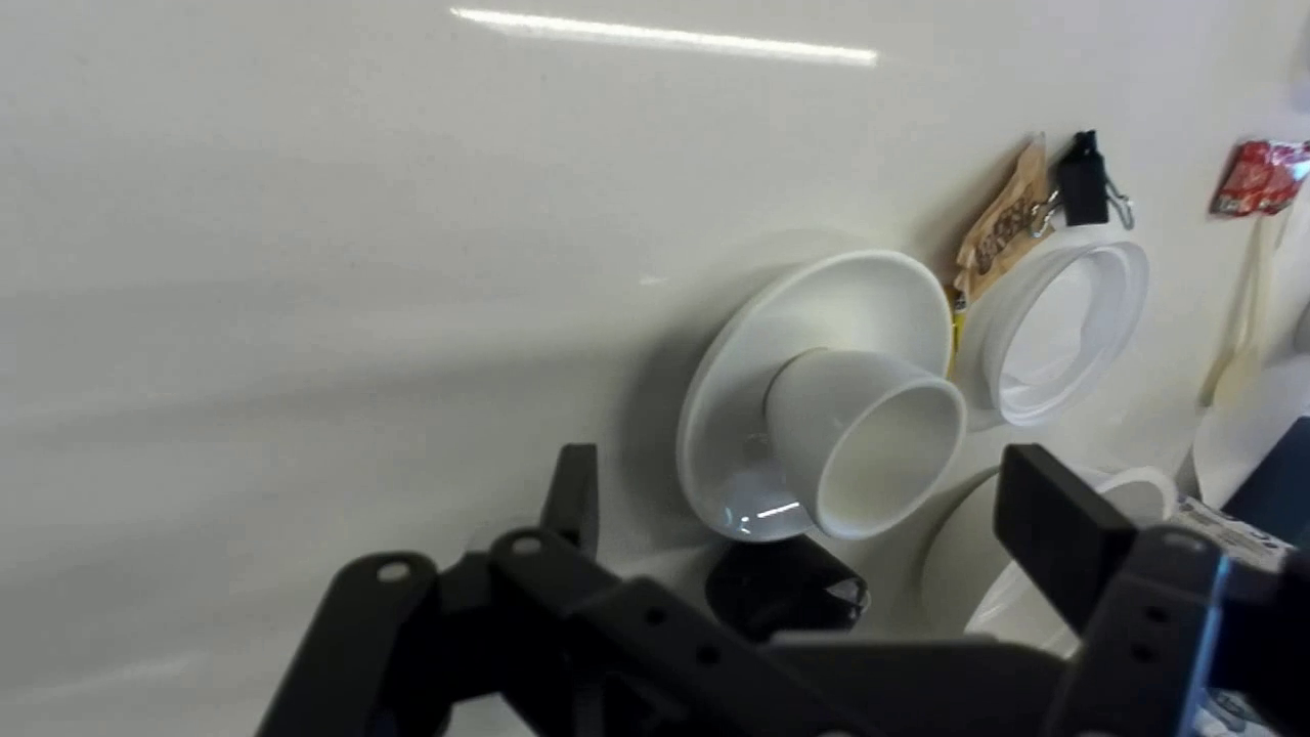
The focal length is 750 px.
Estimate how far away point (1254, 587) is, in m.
0.11
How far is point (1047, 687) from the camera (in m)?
0.09
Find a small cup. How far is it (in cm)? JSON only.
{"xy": [862, 413], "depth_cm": 22.2}
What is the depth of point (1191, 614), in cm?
9.1
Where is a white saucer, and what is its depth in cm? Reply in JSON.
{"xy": [857, 303], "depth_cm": 26.3}
